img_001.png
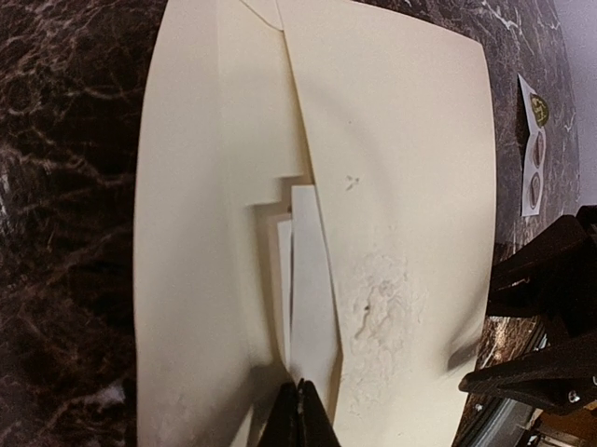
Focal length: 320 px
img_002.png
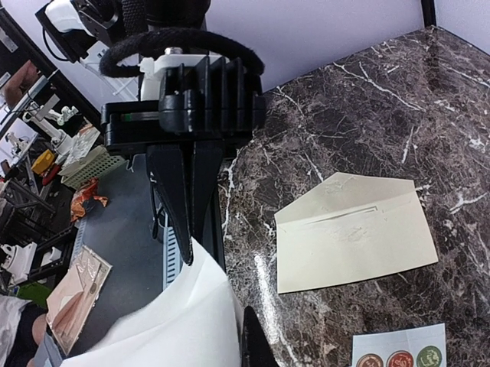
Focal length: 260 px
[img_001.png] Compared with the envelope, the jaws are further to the left in the image.
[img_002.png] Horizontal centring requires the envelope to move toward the left.
